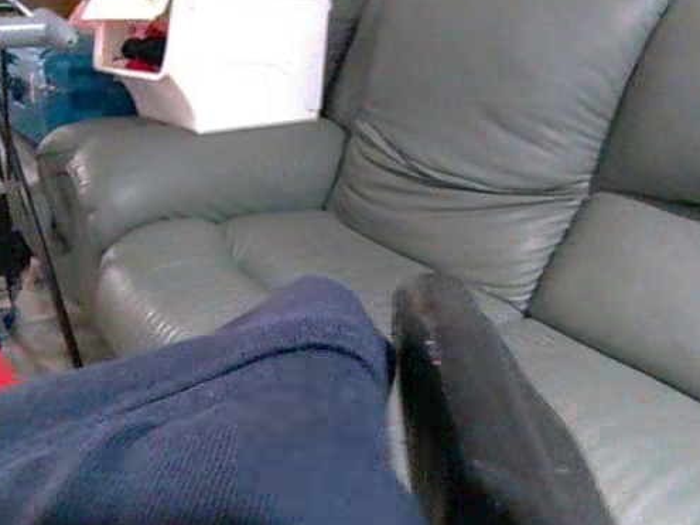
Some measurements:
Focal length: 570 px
range to the cloth at (159, 481) - 60 mm
the white box at (215, 50) distance to camera - 977 mm
depth reading for the point at (115, 245) - 893 mm
farther of the point at (666, 398) and the point at (446, 137) - the point at (446, 137)
the point at (50, 137) depth (from camera) - 981 mm
